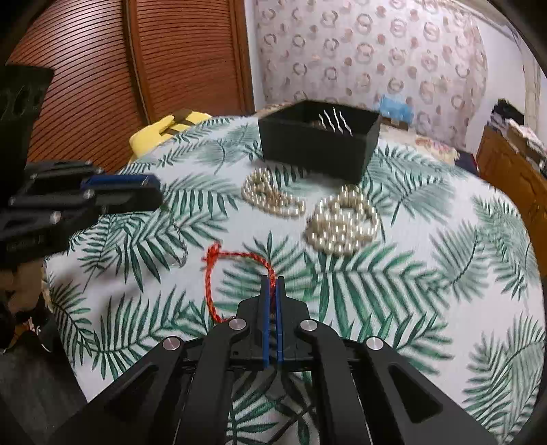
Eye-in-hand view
lens-to-point at [394, 310] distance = 0.118 m
nearer to lens (the point at [119, 249] / the point at [374, 189]) = the point at [119, 249]
the point at [412, 93] depth (from camera) = 1.301 m
depth of the point at [204, 322] = 0.126 m
the point at [151, 234] depth value = 0.187 m
